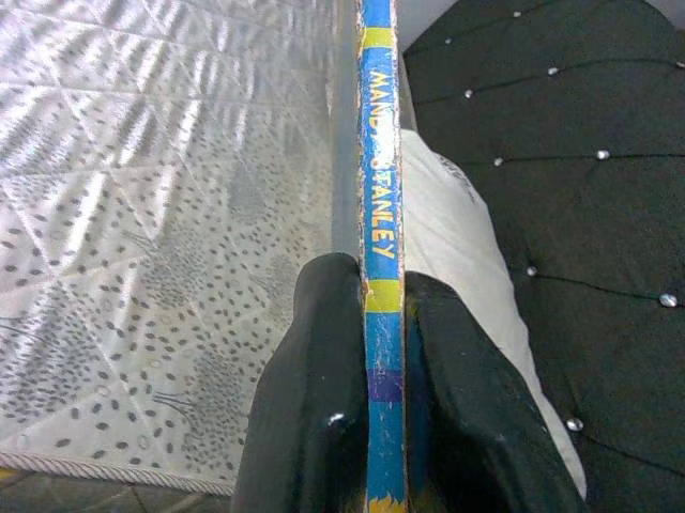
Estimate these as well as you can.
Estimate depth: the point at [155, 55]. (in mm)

About 590 mm from the camera.

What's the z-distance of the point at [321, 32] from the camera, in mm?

Approximately 1055 mm.

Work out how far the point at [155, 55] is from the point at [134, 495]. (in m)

0.533 m

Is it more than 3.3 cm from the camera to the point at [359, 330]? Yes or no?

Yes

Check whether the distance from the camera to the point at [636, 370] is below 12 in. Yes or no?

No

